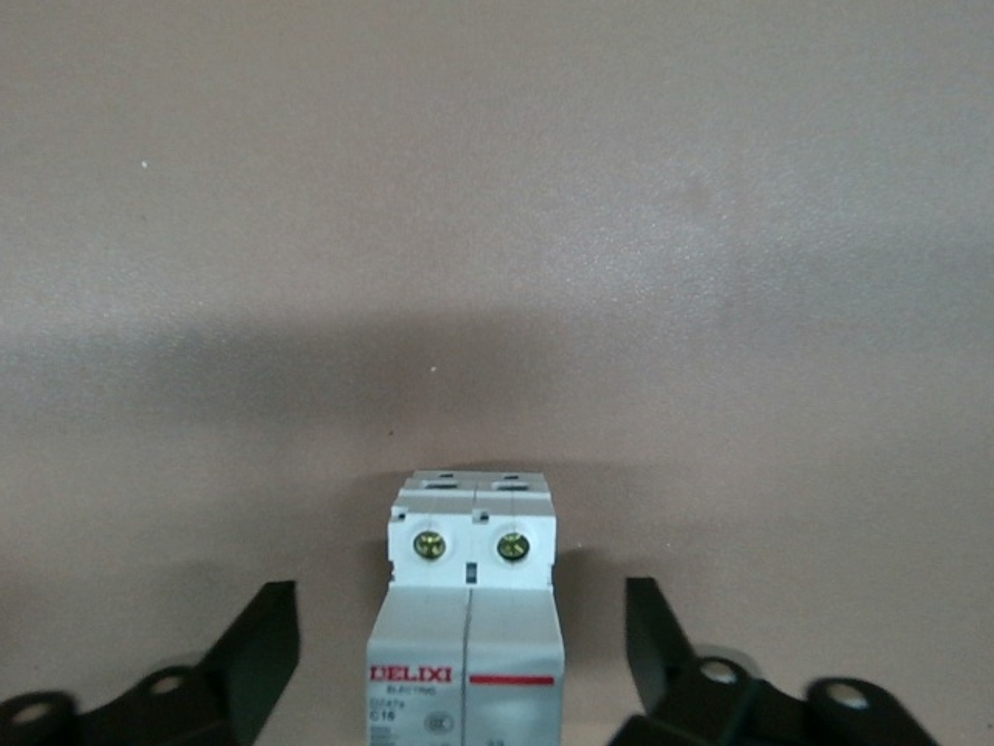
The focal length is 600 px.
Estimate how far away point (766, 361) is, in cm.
16.6
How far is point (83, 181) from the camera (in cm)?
16.1
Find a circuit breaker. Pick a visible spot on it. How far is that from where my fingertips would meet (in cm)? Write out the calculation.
Where the fingertips would meet: at (461, 594), depth ≈ 16.4 cm
Circuit breaker: at (463, 651), depth ≈ 11.1 cm
Forward = object depth - fingertip depth = 11.1 - 16.4 = -5.3 cm
Right of the fingertips ≈ 0.4 cm
Down from the fingertips ≈ -0.9 cm
Total distance = √(forward² + right² + down²) = √((-5.3)² + 0.4² + (-0.9)²) = 5.4 cm
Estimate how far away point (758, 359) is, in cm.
16.6
